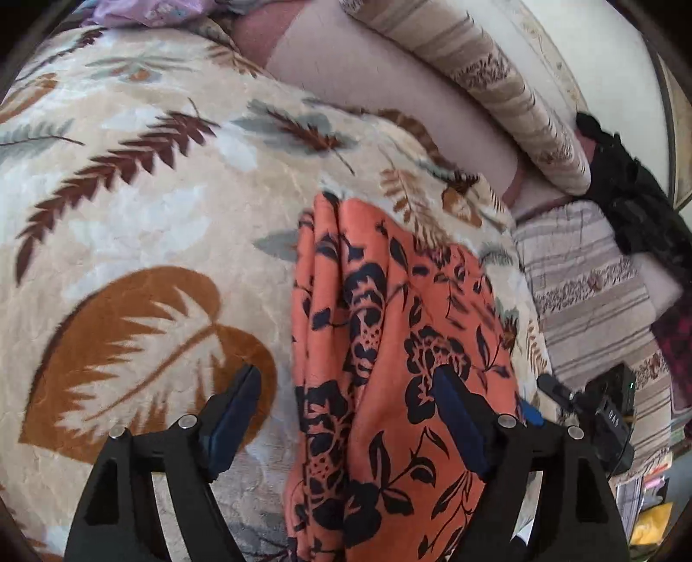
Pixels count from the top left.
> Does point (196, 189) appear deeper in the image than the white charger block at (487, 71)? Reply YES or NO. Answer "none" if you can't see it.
none
